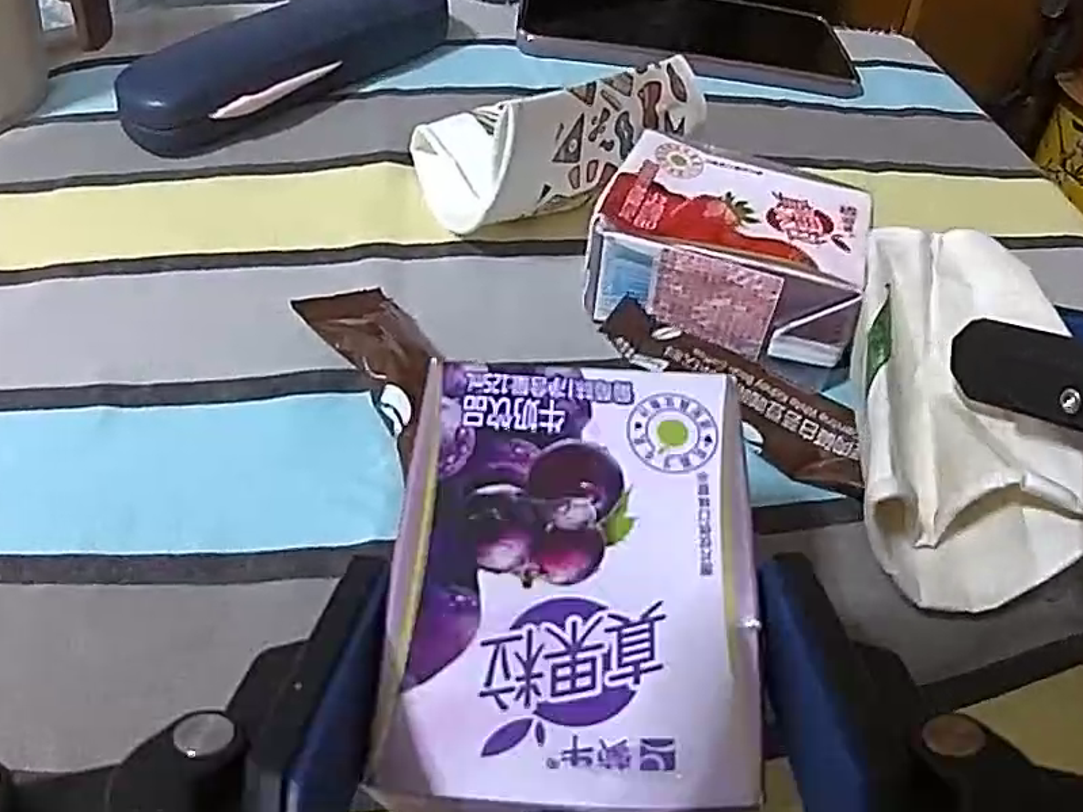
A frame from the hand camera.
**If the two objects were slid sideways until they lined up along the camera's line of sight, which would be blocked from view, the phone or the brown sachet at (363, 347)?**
The phone

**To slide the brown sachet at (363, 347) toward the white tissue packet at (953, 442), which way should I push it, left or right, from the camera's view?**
Right

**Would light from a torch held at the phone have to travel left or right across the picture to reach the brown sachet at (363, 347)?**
Left

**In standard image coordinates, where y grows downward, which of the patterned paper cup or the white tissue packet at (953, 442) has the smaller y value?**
The patterned paper cup

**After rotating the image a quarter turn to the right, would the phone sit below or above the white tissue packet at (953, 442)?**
Above

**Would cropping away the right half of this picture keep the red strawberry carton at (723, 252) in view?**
No

